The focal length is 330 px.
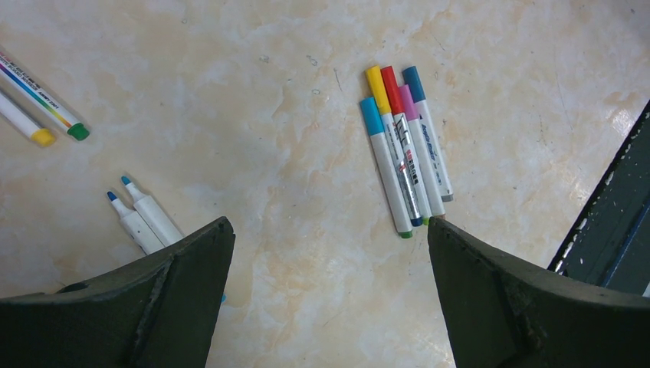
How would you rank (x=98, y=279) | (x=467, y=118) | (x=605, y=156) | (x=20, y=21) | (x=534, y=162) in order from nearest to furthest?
(x=98, y=279) → (x=20, y=21) → (x=467, y=118) → (x=534, y=162) → (x=605, y=156)

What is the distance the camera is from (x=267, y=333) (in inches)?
10.09

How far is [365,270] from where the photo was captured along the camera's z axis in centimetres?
28.0

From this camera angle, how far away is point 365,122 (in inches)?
10.99

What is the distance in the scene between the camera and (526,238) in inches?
12.98

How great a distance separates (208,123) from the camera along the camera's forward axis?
245mm

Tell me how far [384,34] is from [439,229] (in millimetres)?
213

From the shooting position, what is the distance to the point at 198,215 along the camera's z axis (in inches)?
9.55

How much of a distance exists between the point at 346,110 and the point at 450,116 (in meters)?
0.101

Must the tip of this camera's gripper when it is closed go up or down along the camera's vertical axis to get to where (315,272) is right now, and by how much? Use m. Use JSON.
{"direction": "down", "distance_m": 0.052}

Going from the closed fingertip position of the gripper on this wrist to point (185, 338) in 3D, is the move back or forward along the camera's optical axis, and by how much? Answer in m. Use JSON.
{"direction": "back", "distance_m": 0.049}

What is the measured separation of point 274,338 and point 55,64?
0.810 feet

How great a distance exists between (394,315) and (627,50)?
395mm

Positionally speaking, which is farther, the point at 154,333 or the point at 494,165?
the point at 494,165

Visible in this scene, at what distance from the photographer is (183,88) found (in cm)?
24.0

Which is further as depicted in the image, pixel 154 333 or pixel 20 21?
pixel 20 21

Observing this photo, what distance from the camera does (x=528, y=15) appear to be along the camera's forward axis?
1.089 ft

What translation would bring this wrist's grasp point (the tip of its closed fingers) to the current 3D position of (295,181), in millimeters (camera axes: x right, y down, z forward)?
(-28, -22, 114)

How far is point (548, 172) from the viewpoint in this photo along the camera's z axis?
1.109 feet

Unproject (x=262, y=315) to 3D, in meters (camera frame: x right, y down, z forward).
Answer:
(-0.053, 0.102, 0.255)

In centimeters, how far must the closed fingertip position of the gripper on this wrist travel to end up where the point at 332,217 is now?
12.3

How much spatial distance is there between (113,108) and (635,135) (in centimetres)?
51.9

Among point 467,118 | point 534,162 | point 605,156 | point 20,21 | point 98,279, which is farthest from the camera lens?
point 605,156

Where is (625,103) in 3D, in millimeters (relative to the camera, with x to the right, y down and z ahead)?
(333, -92, 370)

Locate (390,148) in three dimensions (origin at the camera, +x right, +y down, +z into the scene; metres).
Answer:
(0.051, -0.030, 0.279)

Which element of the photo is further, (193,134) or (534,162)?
(534,162)

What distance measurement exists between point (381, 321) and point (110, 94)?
27.2cm
